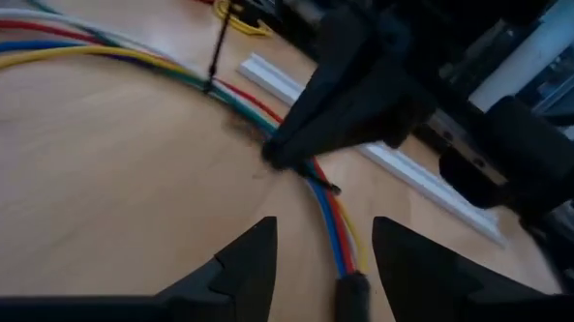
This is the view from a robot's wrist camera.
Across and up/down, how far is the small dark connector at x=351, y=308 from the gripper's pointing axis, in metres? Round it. right 0.02 metres, down 0.07 metres
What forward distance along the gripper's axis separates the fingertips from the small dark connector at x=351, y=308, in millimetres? 43 millimetres
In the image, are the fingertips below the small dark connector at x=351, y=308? no
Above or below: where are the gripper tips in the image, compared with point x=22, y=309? above
